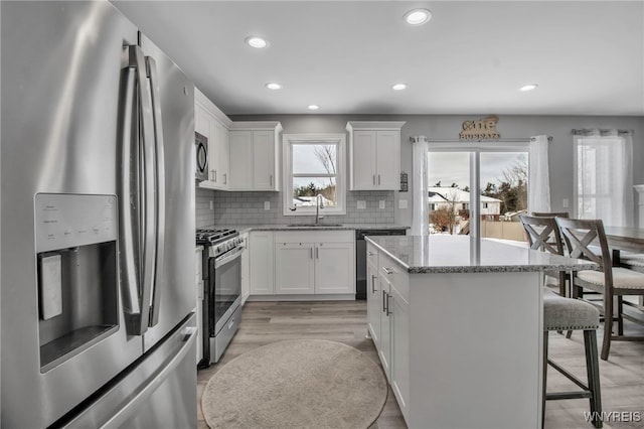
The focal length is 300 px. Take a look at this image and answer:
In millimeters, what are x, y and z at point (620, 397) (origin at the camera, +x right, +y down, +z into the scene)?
(1819, 1114, 1854)

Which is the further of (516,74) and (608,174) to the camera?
(608,174)

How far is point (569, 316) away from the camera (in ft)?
5.03

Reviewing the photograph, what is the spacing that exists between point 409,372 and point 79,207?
4.65 feet

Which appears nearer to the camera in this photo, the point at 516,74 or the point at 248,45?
the point at 248,45

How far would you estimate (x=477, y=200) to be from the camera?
4.68 meters

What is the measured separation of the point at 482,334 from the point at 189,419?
1.32 metres

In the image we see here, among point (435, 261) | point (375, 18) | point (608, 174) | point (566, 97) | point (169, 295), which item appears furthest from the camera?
point (608, 174)

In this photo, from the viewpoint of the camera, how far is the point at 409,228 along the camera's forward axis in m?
3.90

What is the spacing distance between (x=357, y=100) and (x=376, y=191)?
1.33m

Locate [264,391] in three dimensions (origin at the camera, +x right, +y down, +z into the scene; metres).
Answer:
(-0.37, 1.12, 1.93)

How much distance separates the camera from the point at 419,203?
4.50 metres

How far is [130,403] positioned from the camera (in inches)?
31.6

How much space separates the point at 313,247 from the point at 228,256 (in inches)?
55.1

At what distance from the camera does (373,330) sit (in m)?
2.38

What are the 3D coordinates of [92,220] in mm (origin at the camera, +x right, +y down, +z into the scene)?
(-530, 13, 701)

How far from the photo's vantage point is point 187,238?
1206mm

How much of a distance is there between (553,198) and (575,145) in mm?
869

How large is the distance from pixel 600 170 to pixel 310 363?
5.20 meters

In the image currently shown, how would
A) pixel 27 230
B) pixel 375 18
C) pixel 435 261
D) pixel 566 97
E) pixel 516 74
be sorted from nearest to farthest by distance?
pixel 27 230, pixel 435 261, pixel 375 18, pixel 516 74, pixel 566 97

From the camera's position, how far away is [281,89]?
3.45m

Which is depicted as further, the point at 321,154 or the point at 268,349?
the point at 321,154

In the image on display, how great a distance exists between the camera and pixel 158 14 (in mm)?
2104
